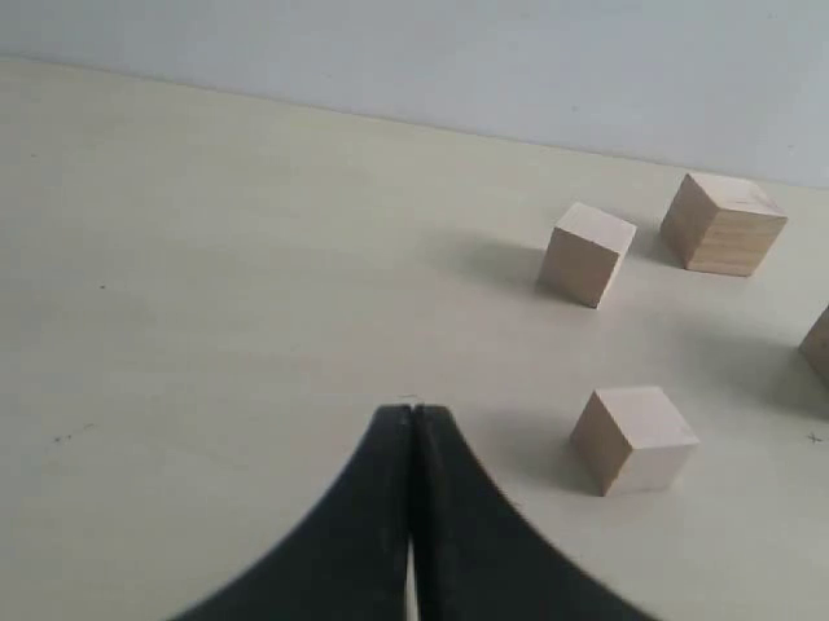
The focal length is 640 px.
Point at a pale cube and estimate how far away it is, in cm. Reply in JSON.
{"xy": [590, 251], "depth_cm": 43.7}
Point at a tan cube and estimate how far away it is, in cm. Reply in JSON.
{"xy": [723, 223], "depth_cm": 49.9}
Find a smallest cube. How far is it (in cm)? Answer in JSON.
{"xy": [634, 436], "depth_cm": 31.0}
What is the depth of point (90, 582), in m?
0.253
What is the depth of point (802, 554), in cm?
31.9
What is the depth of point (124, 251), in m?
0.420
